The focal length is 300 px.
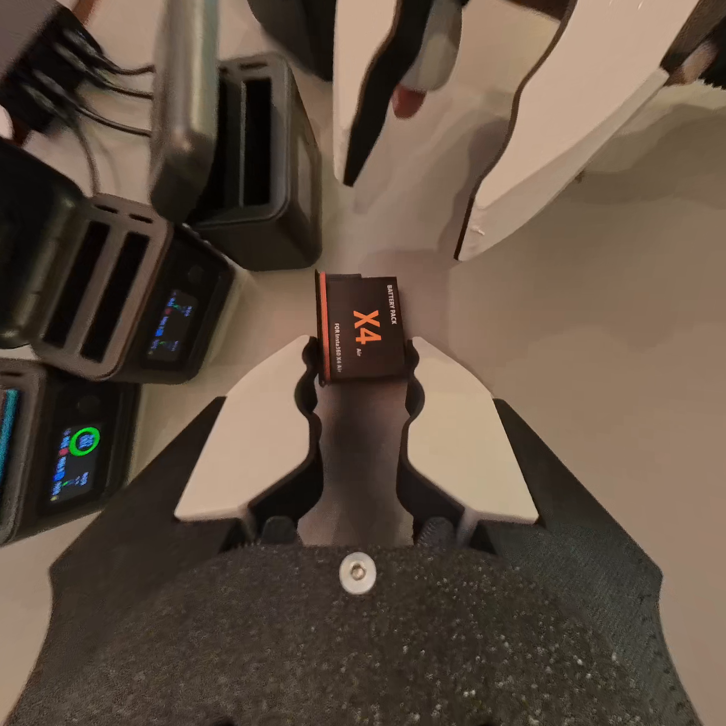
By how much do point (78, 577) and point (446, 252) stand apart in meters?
0.17

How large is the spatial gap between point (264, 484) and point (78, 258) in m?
0.14

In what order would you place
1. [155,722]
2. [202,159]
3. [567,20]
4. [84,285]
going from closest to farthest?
[155,722]
[567,20]
[202,159]
[84,285]

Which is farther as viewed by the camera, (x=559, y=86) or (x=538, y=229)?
(x=538, y=229)

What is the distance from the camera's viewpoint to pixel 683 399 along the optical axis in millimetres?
138

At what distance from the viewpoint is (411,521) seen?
0.15 meters

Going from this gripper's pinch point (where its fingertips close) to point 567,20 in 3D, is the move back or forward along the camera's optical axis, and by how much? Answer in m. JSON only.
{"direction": "back", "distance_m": 0.077}

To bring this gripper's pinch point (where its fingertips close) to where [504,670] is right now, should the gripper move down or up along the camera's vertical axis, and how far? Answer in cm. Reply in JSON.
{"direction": "down", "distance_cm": 5.0}

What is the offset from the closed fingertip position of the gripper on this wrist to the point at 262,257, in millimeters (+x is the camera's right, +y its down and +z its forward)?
(-49, -43, 8)

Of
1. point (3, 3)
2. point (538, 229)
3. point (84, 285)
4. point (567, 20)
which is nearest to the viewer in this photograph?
point (567, 20)

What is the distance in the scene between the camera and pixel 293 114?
12.7 centimetres

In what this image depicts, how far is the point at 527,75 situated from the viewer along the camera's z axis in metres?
0.07

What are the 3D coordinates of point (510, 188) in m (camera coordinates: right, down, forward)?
(0.040, -0.047, 0.082)

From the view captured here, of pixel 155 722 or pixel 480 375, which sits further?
pixel 480 375

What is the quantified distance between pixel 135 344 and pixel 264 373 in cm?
6.7

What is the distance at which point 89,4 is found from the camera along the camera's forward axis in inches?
8.18

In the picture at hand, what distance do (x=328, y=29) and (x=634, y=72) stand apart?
0.16 meters

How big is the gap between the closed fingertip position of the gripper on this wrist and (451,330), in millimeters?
48

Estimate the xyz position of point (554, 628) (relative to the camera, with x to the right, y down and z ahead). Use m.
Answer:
(0.028, 0.038, 0.044)

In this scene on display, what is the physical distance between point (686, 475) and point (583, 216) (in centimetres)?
12.8

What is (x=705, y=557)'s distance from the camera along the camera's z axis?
0.427 ft

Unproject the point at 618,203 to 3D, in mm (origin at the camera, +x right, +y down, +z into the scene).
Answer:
(126, -79, 151)

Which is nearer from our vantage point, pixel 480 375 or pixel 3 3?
pixel 480 375

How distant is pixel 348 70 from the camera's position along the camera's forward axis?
0.09 meters

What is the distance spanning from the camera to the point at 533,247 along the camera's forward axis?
0.505 ft

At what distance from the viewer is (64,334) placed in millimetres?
133

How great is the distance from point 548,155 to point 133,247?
15.6 centimetres
